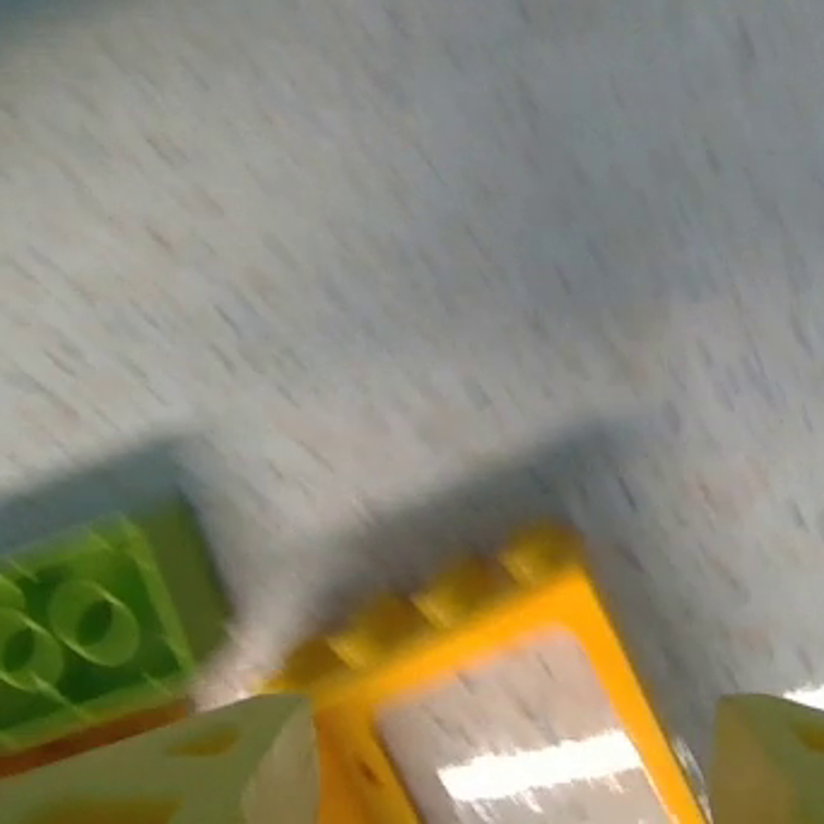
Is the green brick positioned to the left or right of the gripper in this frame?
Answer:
left
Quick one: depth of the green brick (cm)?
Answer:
17 centimeters
